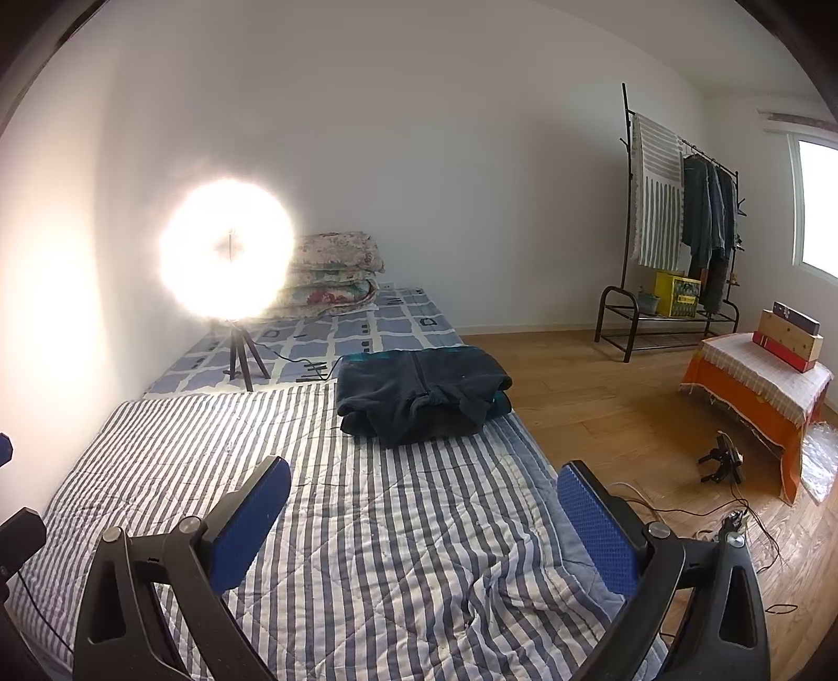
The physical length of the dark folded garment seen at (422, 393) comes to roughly 12.5in.
